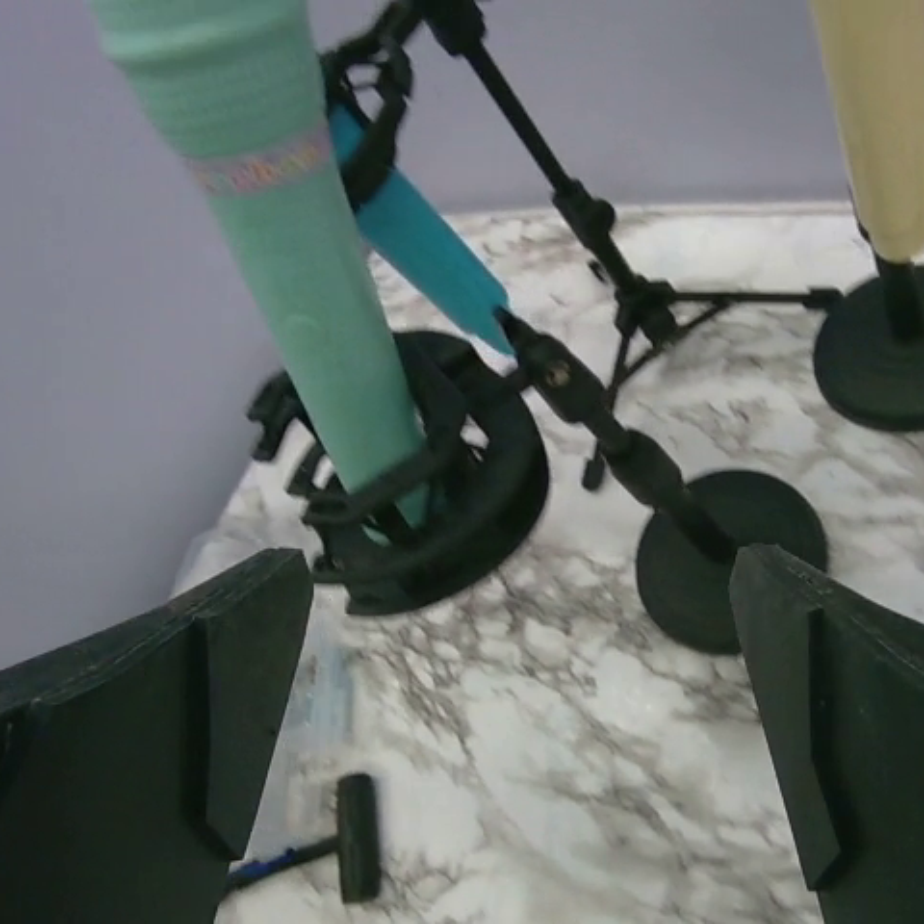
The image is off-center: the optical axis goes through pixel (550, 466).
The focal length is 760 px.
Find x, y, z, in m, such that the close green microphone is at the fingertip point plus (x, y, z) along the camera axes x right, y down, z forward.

(-0.063, -0.103, 0.009)

